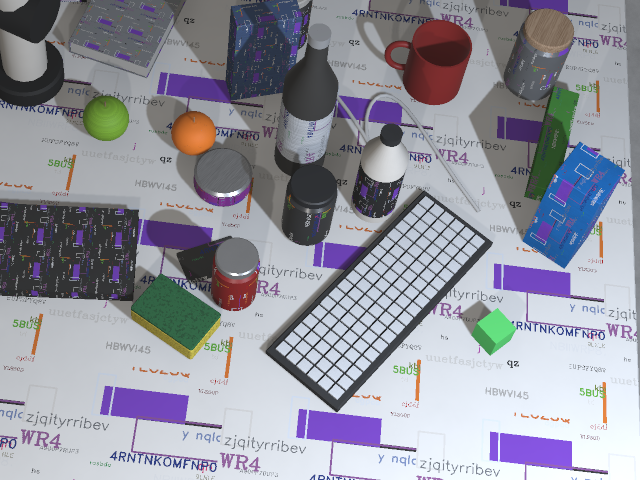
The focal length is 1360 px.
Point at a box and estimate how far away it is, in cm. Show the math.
Location: (572, 204)
Opposite edges: (546, 191), (597, 219)
Apparent span = sqrt((597 - 546)^2 + (219 - 191)^2) = 58 px
Physical span ≈ 8.4 cm
Distance from the camera = focal length * physical span / apparent span = 1360 * 8.4 / 58 = 197.0 cm
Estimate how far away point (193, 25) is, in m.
2.147
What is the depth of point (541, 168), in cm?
203.8
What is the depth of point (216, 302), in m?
1.901
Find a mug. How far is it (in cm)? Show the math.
Location: (436, 50)
Opposite edges: (403, 83), (469, 39)
Apparent span = sqrt((469 - 403)^2 + (83 - 39)^2) = 79 px
Physical span ≈ 12.4 cm
Distance from the camera = focal length * physical span / apparent span = 1360 * 12.4 / 79 = 213.5 cm
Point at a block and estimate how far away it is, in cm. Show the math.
Location: (493, 331)
Opposite edges: (480, 344), (506, 319)
Apparent span = sqrt((506 - 480)^2 + (344 - 319)^2) = 36 px
Physical span ≈ 5.1 cm
Distance from the camera = focal length * physical span / apparent span = 1360 * 5.1 / 36 = 192.7 cm
